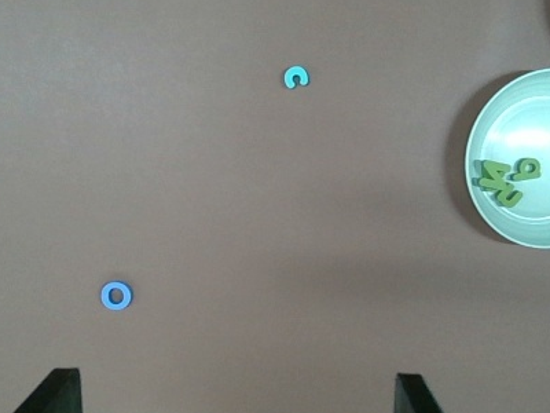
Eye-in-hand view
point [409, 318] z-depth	62.4 cm
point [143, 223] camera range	58.9 cm
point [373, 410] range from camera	63.8 cm
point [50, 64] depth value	55.9 cm
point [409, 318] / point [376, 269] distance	7.3 cm
